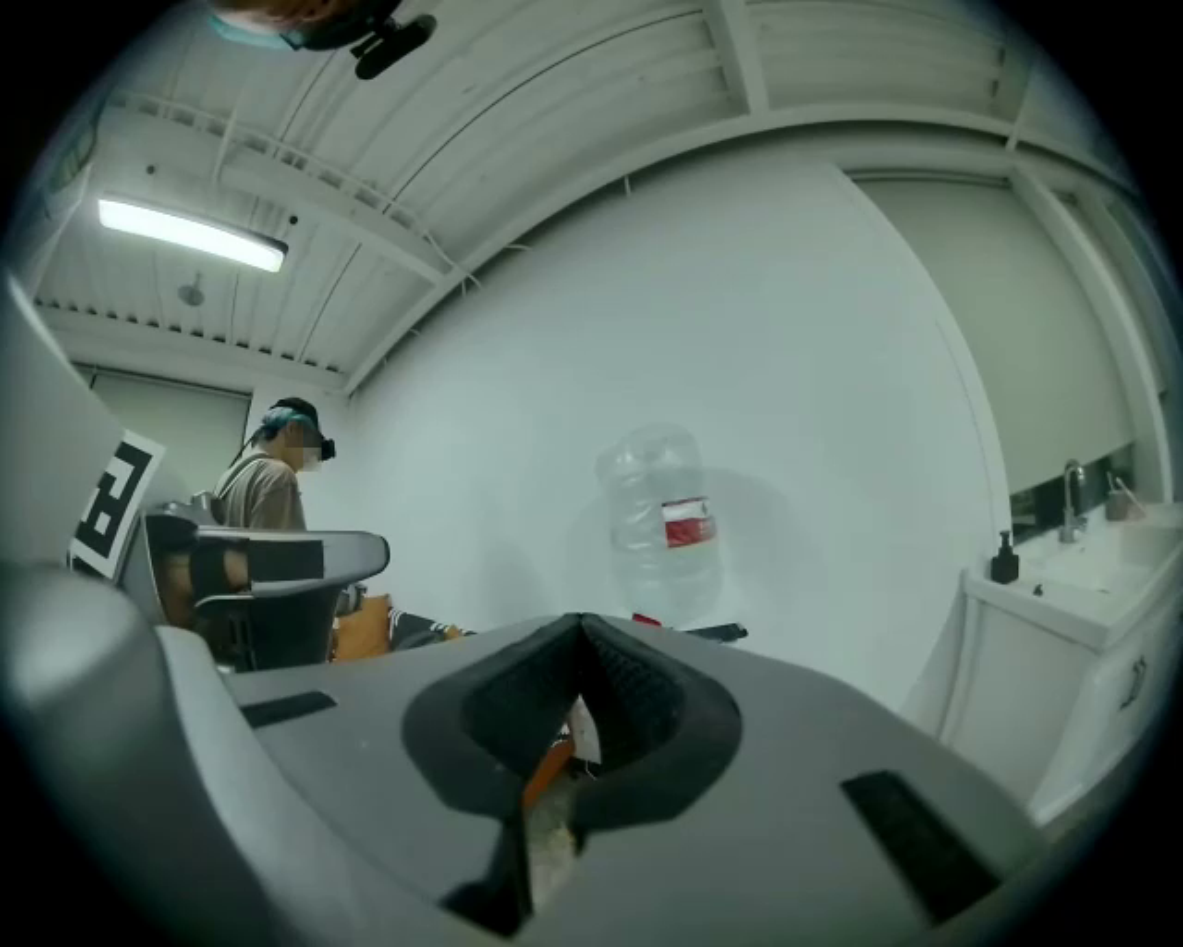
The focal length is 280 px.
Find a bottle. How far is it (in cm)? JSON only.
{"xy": [670, 528], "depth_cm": 57.4}
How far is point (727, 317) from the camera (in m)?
0.805
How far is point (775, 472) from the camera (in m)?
0.711
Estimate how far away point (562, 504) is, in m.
1.043
